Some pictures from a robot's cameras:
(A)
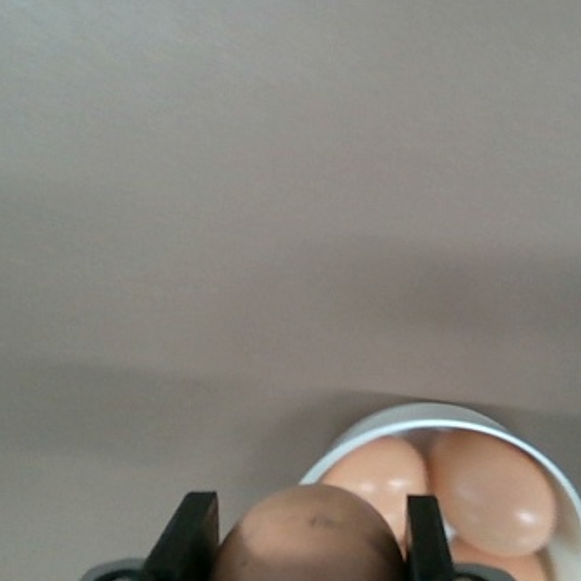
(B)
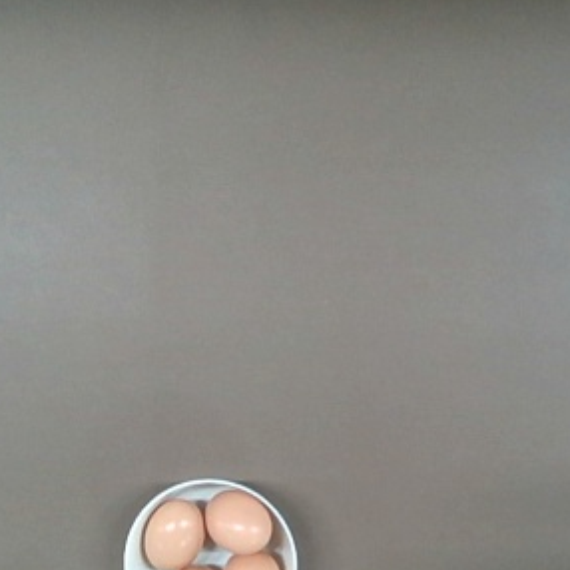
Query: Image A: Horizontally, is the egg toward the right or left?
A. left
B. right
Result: B
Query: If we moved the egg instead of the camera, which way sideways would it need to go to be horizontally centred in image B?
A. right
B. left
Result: A
